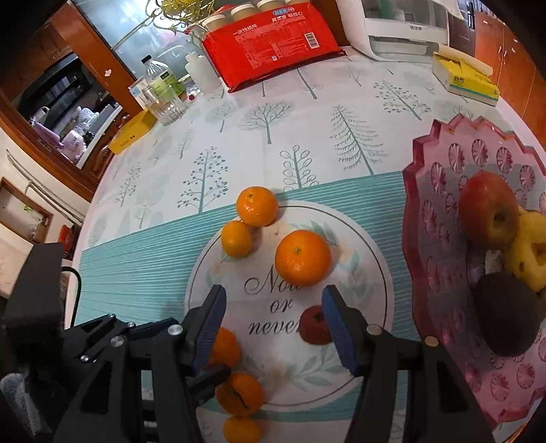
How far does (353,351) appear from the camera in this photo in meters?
0.064

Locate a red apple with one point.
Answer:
[488, 210]

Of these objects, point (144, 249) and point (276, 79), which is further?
point (276, 79)

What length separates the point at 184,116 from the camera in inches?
16.42

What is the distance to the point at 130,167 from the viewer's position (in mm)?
407

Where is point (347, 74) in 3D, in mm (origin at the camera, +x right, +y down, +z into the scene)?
(143, -311, 299)

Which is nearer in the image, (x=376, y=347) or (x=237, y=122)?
(x=376, y=347)

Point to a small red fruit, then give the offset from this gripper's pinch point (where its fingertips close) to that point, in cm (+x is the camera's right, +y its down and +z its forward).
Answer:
(316, 325), offset (2.9, 2.8, 0.7)

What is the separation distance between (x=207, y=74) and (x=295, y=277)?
0.546m

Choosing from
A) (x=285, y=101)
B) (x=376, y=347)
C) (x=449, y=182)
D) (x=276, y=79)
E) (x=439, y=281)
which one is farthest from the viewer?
(x=276, y=79)

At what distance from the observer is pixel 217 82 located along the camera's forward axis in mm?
436

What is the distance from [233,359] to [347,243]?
144 millimetres

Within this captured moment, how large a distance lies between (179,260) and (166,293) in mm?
44

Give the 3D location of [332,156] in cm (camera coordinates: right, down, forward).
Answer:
(6.8, -9.0, 22.4)

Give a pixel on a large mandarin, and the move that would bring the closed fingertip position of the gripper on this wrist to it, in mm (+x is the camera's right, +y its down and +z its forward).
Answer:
(303, 257), offset (21, -20, 23)

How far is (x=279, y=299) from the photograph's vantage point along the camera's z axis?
17.8cm

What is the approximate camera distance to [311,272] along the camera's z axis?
15.2cm

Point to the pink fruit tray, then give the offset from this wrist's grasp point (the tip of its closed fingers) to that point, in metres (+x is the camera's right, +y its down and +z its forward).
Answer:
[440, 191], offset (0.136, -0.072, 0.000)

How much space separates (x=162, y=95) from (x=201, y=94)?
128 millimetres

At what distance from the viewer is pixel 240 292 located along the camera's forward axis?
192mm

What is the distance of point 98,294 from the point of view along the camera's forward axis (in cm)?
26.8
